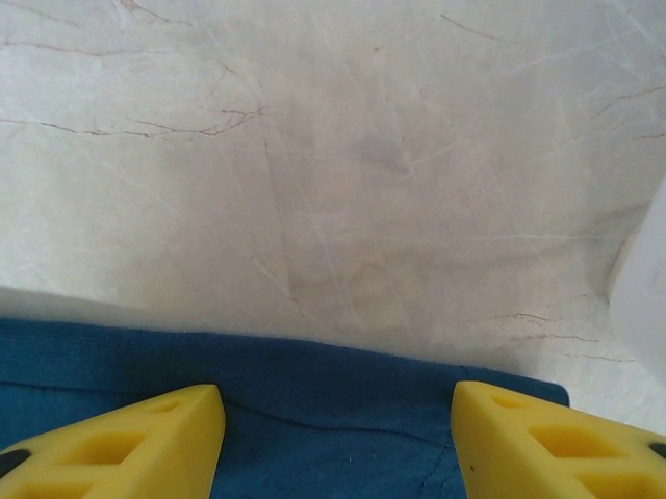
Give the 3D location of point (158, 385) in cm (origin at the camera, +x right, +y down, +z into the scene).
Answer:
(-3.7, 2.9, 8.9)

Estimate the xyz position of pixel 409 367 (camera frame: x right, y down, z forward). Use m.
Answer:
(0.020, 0.029, 0.100)

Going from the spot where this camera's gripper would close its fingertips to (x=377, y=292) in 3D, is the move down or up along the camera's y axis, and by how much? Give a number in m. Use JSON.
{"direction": "up", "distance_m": 0.025}

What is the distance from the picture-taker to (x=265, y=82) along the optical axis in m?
0.080

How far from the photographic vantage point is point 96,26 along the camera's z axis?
72 mm

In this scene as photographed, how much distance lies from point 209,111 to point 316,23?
2.7 cm

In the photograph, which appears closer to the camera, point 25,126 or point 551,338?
point 25,126

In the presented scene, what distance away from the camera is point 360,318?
9.6cm

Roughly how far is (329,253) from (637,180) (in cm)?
8.1

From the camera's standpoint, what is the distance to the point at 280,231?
0.287 feet

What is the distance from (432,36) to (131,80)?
0.060 metres

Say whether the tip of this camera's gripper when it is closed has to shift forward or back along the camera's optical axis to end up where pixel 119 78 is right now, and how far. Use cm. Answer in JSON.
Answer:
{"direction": "back", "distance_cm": 1.8}

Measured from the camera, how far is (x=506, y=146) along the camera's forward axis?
9.3 cm

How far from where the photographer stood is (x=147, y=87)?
0.250 ft

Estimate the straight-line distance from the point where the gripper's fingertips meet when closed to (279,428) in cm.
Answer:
1.6

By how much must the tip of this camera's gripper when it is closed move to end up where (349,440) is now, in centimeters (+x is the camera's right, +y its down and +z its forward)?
(0.4, 1.2, 0.9)

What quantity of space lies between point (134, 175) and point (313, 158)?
0.116ft

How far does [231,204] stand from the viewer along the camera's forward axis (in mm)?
84

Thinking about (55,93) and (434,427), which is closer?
(55,93)

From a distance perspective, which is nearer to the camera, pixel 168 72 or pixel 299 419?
pixel 168 72

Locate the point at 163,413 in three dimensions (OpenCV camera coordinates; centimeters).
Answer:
(-3.1, 3.1, 7.7)

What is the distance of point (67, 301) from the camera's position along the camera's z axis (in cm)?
8.2

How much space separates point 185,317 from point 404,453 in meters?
0.066

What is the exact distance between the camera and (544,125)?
0.094 meters

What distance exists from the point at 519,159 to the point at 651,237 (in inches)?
1.69
